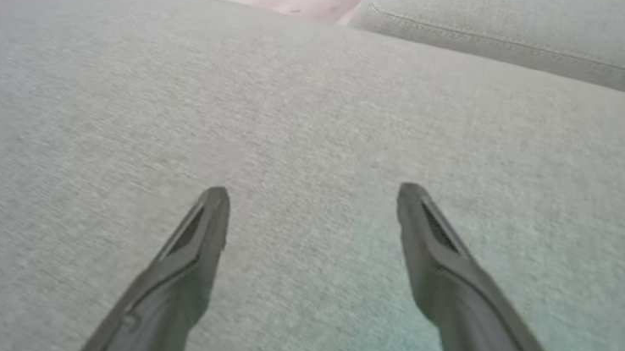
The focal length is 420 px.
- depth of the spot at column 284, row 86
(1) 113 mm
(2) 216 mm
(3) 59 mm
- 2
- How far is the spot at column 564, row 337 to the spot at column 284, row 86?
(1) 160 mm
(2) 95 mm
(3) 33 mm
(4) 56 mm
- 1
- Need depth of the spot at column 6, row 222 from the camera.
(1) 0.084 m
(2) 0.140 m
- 2
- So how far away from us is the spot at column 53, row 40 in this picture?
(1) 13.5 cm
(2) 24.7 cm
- 2
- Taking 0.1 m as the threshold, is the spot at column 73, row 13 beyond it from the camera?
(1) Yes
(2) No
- 1
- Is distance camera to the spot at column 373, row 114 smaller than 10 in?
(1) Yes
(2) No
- 1
